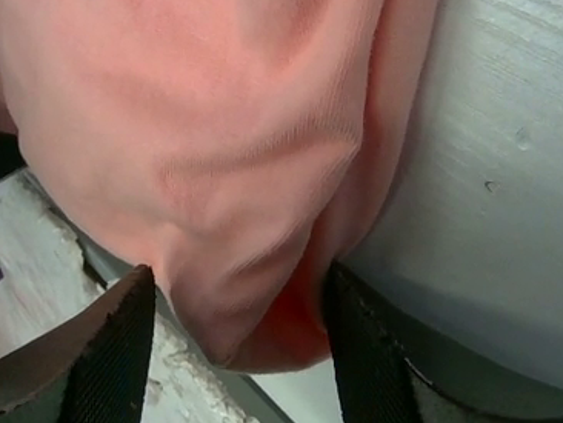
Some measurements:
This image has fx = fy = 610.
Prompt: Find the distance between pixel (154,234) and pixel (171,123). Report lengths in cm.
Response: about 3.2 centimeters

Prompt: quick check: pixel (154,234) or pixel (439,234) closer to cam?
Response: pixel (439,234)

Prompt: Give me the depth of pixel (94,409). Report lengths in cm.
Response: about 8.7 centimeters

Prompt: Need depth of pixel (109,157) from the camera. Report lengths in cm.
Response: about 14.5 centimeters

